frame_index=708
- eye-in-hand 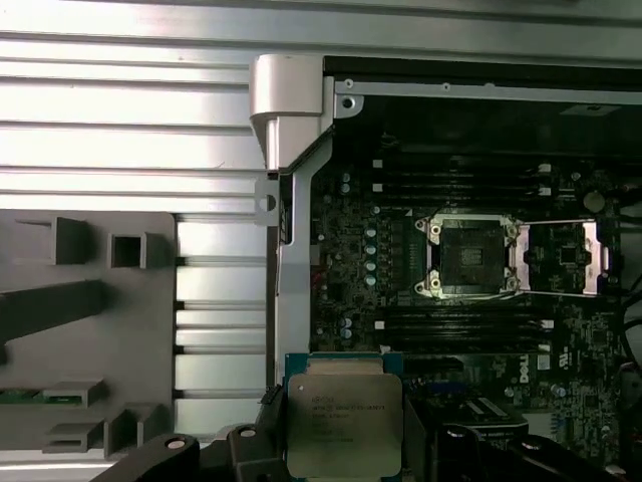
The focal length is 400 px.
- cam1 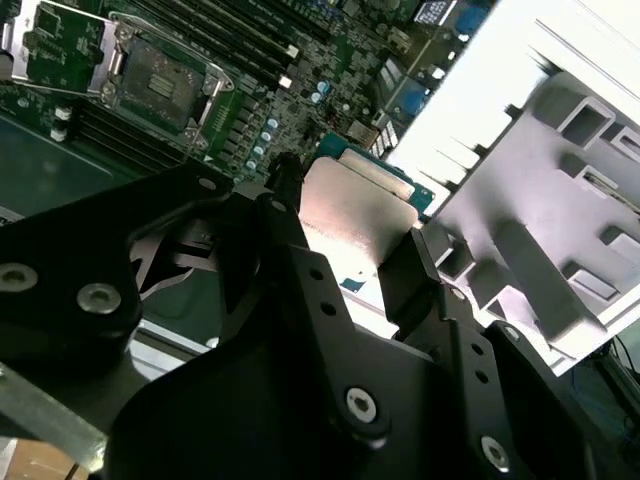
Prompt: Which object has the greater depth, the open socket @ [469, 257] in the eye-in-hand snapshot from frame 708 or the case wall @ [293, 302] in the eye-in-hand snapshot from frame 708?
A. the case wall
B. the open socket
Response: B. the open socket

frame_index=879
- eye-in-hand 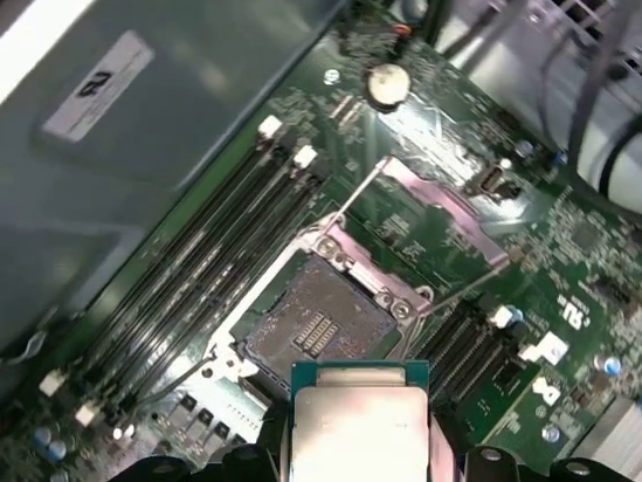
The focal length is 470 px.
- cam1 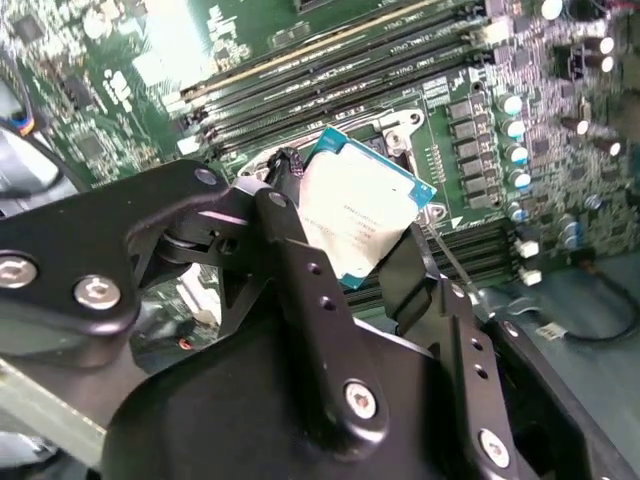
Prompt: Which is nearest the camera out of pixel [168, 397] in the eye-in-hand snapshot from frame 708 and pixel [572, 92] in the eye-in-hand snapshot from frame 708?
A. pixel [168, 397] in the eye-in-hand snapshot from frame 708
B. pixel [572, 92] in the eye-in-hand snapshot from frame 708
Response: B. pixel [572, 92] in the eye-in-hand snapshot from frame 708

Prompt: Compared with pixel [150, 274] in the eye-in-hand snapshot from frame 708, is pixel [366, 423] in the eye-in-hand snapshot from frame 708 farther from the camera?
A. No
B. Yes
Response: A. No

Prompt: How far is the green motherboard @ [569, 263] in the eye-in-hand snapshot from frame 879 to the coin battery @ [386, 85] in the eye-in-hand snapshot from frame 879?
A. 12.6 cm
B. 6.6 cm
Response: A. 12.6 cm

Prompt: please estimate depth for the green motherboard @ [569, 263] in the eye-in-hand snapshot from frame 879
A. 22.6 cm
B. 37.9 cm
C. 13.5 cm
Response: A. 22.6 cm

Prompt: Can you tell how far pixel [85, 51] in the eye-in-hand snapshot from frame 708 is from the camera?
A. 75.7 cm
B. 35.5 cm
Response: B. 35.5 cm

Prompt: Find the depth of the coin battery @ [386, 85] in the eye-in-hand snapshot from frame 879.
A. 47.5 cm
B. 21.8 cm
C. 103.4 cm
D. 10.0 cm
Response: B. 21.8 cm

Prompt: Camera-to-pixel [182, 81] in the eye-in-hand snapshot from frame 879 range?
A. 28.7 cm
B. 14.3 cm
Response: B. 14.3 cm

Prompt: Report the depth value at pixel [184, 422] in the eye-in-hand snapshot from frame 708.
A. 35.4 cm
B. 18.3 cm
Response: A. 35.4 cm

